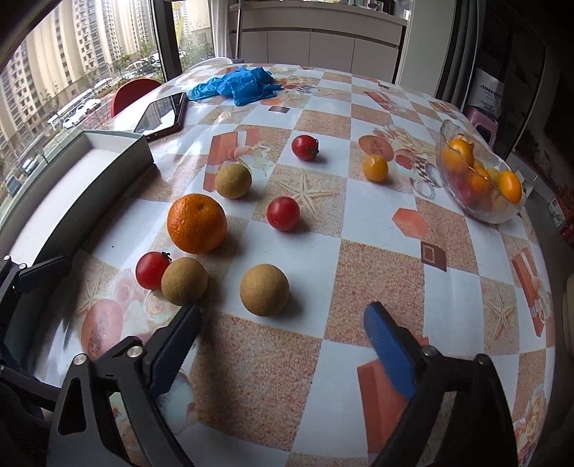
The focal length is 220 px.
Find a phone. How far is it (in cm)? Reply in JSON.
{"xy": [164, 115], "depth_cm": 24.9}
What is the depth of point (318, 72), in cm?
38.8
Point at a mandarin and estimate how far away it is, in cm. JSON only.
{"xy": [196, 218], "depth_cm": 11.6}
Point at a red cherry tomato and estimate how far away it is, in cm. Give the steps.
Pixel: (283, 211)
Edge pixels: (283, 196), (283, 231)
Apparent size = 231 - 196 = 35 px
Actual size ~ 2.2 cm
Distance from the camera = focal length * actual size / apparent size = 220 * 2.2 / 35 = 13.8 cm
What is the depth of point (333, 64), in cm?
106.4
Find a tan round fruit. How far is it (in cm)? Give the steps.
Pixel: (264, 289)
Edge pixels: (264, 264), (264, 316)
Apparent size = 316 - 264 = 52 px
Actual size ~ 2.6 cm
Distance from the camera = focal length * actual size / apparent size = 220 * 2.6 / 52 = 11.0 cm
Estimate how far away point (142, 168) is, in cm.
18.3
